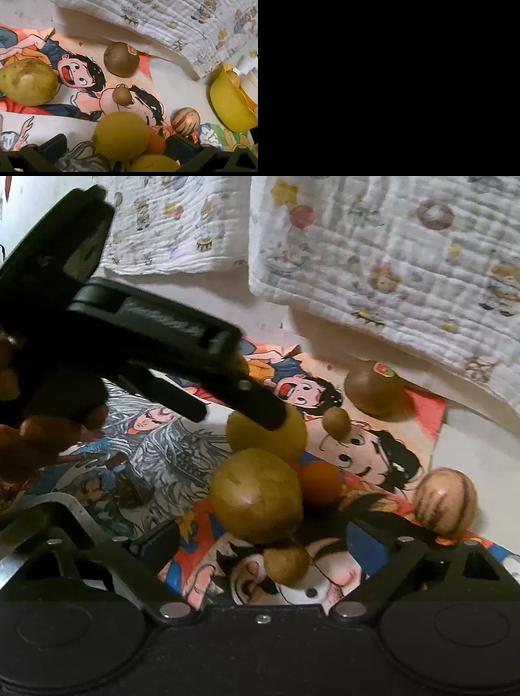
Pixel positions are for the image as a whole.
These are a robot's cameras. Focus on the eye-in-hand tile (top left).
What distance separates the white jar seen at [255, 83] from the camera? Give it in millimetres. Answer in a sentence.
The camera sees the white jar seen at [255, 83] at a depth of 307mm.

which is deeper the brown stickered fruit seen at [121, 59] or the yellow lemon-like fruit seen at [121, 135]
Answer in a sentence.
In this photo, of the brown stickered fruit seen at [121, 59] and the yellow lemon-like fruit seen at [121, 135], the more distant one is the brown stickered fruit.

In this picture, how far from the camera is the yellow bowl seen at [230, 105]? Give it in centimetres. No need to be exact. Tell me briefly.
The yellow bowl seen at [230, 105] sits 34cm from the camera.

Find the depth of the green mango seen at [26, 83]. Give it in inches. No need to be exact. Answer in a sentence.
The green mango seen at [26, 83] is at a depth of 6in.

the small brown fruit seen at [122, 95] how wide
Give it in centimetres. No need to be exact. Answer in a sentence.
The small brown fruit seen at [122, 95] has a width of 3cm.

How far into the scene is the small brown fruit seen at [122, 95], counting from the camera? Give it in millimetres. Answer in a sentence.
The range from the camera to the small brown fruit seen at [122, 95] is 239mm.

